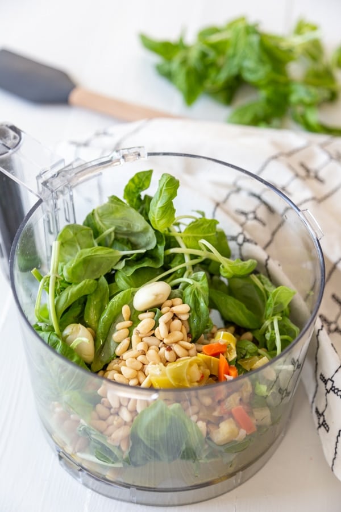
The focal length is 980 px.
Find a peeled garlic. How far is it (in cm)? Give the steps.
Position in the image: (80, 341)
Edges: (69, 325), (92, 359)
Apparent span = sqrt((92 - 69)**2 + (359 - 325)**2) = 41 px
Physical span ~ 2.4 cm
Depth = focal length * physical span / apparent span = 980 * 2.4 / 41 = 57.4 cm
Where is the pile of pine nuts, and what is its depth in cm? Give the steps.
Position in the image: (149, 343)
Edges: (105, 377), (189, 311)
Apparent span = sqrt((189 - 105)**2 + (377 - 311)**2) = 107 px
Physical span ~ 6.2 cm
Depth = focal length * physical span / apparent span = 980 * 6.2 / 107 = 56.8 cm
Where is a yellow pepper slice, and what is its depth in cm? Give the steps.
Position in the image: (179, 373)
Edges: (150, 376), (209, 371)
Apparent span = sqrt((209 - 150)**2 + (376 - 371)**2) = 59 px
Physical span ~ 3.3 cm
Depth = focal length * physical span / apparent span = 980 * 3.3 / 59 = 54.8 cm
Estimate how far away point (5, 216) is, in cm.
65.2
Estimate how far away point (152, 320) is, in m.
0.573
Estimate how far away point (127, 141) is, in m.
0.736
